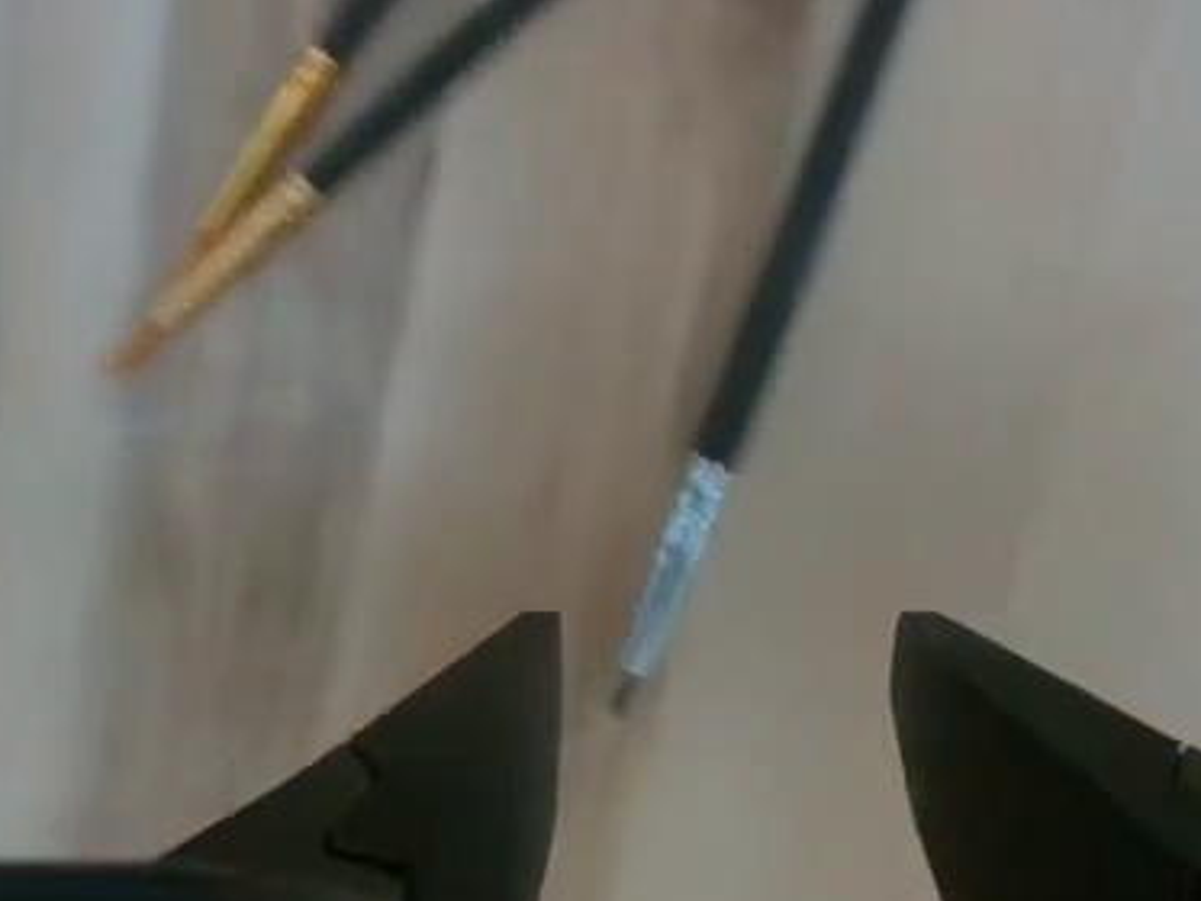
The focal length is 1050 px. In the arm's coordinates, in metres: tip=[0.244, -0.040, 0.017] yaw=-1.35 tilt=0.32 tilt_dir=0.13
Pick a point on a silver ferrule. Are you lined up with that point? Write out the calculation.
Silver ferrule: at (674, 561)
Spot straight below the gripper: (723, 614)
Gap right in the image ~ -0.006 m
Gap up in the image ~ 0.008 m
Image right, in the arm's axes = (cos(yaw), sin(yaw)) = (cos(-1.35), sin(-1.35)) = (0.219, -0.976)
Image up, in the arm's axes = (-sin(yaw), cos(yaw)) = (0.976, 0.219)
Move = gap right * image right + gap up * image up = -0.006 * (0.219, -0.976) + 0.008 * (0.976, 0.219) = (0.006, 0.008) m
Goal = tip + move = (0.244, -0.040) + (0.006, 0.008) = (0.250, -0.032) m
Length of the move = sqrt(0.006**2 + 0.008**2) = 0.010 m
Lined up (within 0.02 m)? 0.010 < 0.02, so yes
